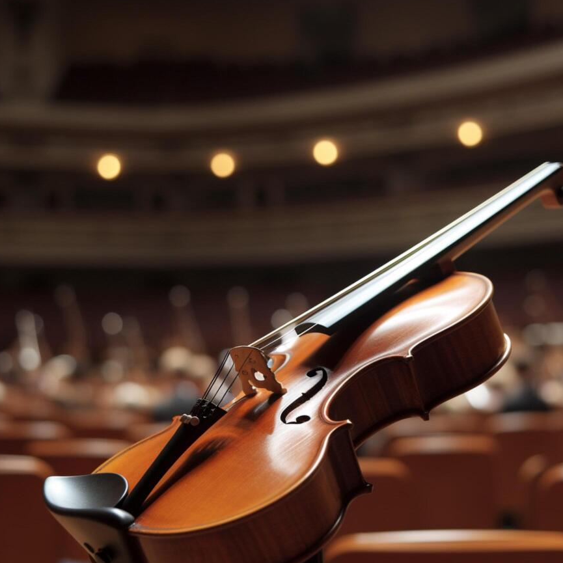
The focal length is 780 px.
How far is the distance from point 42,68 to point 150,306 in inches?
181

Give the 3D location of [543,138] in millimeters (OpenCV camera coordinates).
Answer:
(3856, -2095, 11461)

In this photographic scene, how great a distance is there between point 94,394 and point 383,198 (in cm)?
655

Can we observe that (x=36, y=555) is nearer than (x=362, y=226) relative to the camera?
Yes

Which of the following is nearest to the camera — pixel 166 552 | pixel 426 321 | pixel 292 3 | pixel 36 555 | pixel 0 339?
pixel 166 552

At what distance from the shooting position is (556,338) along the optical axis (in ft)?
26.6

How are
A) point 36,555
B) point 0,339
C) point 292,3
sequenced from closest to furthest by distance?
1. point 36,555
2. point 0,339
3. point 292,3

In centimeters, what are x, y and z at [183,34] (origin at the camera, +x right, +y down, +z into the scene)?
(-186, -472, 1491)

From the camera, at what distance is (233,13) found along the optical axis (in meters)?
14.8

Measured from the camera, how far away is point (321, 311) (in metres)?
1.14

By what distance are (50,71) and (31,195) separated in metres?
2.27

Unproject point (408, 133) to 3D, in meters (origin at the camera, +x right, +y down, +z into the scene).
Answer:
(1.90, -2.21, 11.66)

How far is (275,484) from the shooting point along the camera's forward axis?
0.71 metres

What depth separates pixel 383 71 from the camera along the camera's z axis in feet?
42.5

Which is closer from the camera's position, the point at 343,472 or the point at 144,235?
the point at 343,472

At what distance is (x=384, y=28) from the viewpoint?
46.3 feet

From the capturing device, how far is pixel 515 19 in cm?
1293

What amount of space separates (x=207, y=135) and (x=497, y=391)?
8.34 metres

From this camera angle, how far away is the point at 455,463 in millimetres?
2211

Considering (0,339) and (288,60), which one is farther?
(288,60)

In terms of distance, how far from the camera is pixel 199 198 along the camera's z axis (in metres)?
13.9

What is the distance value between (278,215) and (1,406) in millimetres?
7424

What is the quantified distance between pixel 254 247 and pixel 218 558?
11.7 meters
